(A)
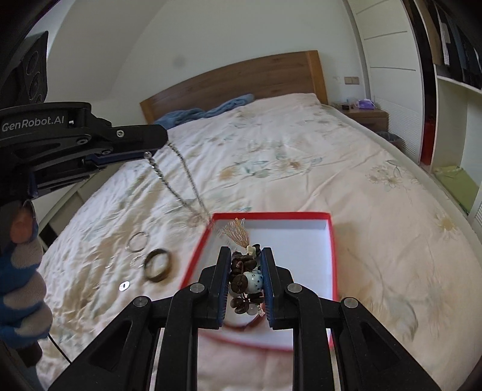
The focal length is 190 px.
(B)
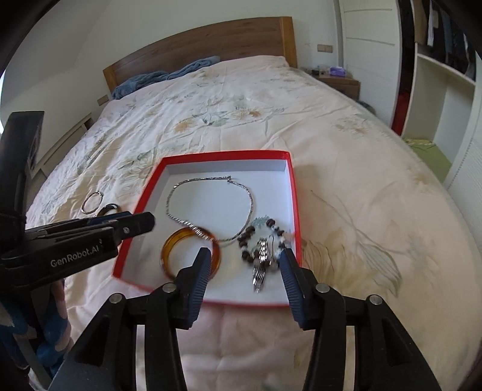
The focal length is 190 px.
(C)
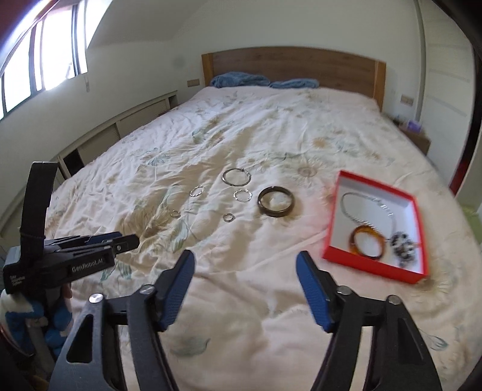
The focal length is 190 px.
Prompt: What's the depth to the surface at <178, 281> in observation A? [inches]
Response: roughly 11.5 inches

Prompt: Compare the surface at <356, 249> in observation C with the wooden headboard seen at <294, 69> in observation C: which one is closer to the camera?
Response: the surface at <356, 249> in observation C

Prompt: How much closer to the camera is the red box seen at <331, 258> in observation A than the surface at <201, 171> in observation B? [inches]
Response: 2.6 inches

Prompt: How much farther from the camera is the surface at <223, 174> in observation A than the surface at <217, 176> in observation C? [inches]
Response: 4.0 inches

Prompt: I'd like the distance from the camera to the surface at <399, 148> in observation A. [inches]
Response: roughly 41.5 inches

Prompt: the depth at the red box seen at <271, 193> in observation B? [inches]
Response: roughly 10.2 inches

